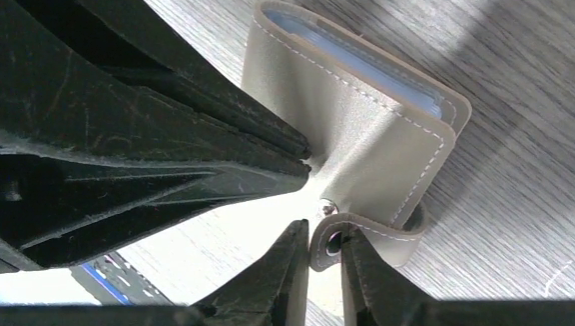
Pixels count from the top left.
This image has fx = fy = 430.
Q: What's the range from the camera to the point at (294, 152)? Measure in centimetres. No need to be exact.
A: 13
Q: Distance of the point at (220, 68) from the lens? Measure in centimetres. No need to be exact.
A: 18
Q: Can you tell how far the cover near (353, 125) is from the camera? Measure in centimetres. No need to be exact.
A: 13
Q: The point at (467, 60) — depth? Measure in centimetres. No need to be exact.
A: 12
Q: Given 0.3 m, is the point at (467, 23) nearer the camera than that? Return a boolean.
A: True
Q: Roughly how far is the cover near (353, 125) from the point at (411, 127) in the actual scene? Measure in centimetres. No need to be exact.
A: 2
